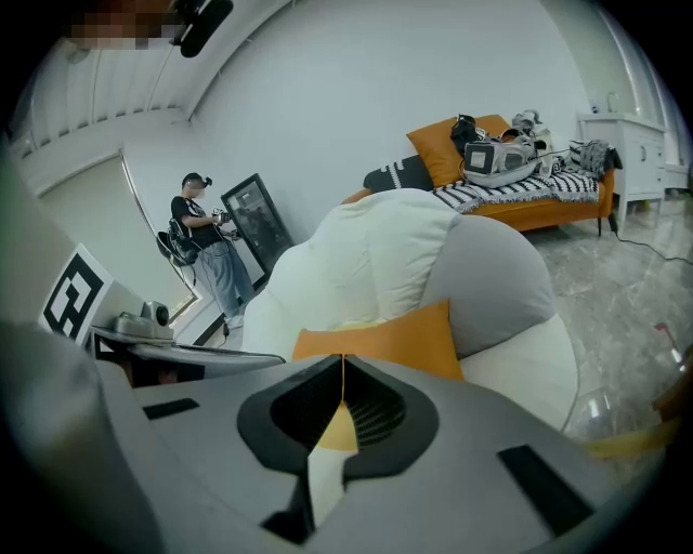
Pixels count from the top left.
From the camera, how far is the spot at pixel (472, 149)? I need it in m. No need to be exact. Tell me briefly.
0.61m from the camera.
From the camera, how far is the spot at pixel (247, 186)? I need it in m. No need to be exact. Tell me briefly.
1.11m from the camera.
From the camera, how far is the spot at pixel (418, 274)? I need it in m. No need to be exact. Tell me briefly.
0.36m from the camera.
From the camera, how far is the spot at pixel (269, 339)? I need it in m. No need to be exact. Tell me briefly.
0.49m from the camera.
